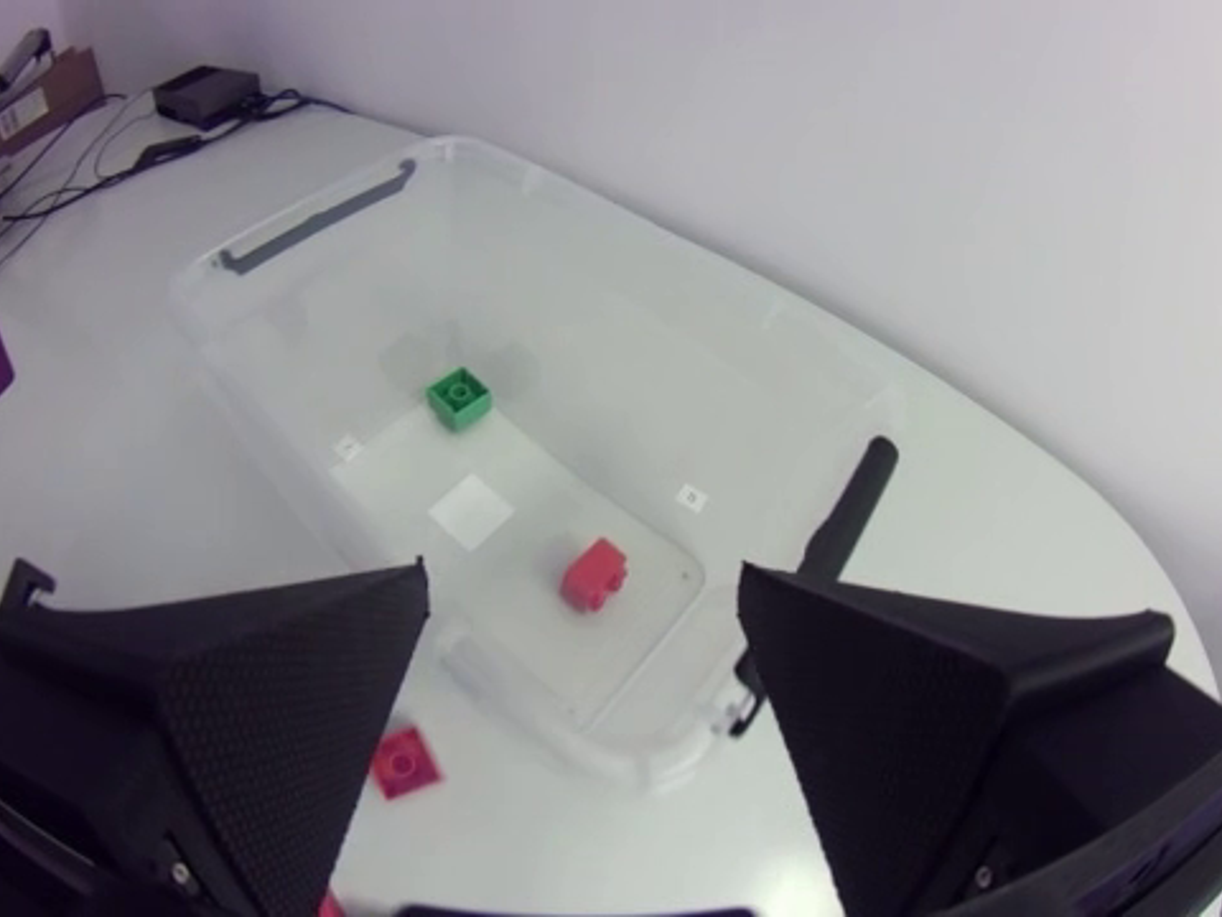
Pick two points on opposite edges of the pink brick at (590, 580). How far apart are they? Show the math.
Actual size ~ 4.5 cm
Opposite edges: (568, 606), (620, 547)
Apparent size = sqrt((620 - 568)**2 + (606 - 547)**2) = 79 px
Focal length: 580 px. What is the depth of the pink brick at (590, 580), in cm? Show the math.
Depth = focal length * actual size / apparent size = 580 * 4.5 / 79 = 33.0 cm
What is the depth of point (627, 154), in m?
0.538
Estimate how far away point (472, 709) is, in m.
0.281
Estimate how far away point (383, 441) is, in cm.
37.5
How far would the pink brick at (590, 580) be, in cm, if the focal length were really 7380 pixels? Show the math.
Depth = focal length * actual size / apparent size = 7380 * 4.5 / 79 = 420.4 cm
